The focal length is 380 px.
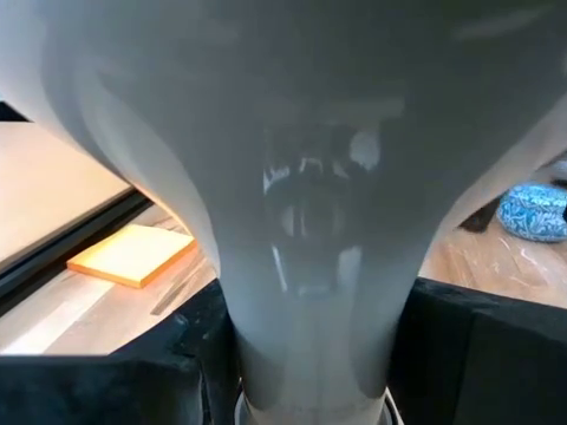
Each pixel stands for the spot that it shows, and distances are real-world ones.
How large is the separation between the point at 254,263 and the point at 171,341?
19mm

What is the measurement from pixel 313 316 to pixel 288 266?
1.2 cm

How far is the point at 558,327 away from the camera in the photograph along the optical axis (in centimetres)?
5.5

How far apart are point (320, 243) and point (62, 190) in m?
0.416

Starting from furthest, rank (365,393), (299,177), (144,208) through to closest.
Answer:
(144,208), (365,393), (299,177)

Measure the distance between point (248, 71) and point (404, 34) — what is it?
0.019 m

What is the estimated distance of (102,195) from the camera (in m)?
0.374

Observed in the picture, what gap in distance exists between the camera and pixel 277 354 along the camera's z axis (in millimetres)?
73

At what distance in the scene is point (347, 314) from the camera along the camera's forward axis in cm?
7.0

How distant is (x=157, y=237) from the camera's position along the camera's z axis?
290 millimetres

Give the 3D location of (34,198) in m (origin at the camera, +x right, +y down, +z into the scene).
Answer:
(-0.255, -0.014, 0.373)

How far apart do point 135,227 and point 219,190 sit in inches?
10.73

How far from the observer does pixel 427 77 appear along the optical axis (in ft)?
0.159

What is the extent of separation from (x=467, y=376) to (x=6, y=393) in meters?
0.065

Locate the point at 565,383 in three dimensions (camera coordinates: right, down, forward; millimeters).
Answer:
(35, 21, 50)

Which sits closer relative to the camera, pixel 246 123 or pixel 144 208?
pixel 246 123

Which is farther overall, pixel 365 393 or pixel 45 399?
pixel 365 393

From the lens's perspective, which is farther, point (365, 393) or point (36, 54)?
point (365, 393)

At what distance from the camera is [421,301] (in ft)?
0.248

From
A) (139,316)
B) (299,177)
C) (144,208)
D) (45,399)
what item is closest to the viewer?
(45,399)

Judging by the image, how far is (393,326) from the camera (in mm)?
78

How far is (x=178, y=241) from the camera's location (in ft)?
0.936

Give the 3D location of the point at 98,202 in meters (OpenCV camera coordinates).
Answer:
(-0.178, -0.010, 0.356)
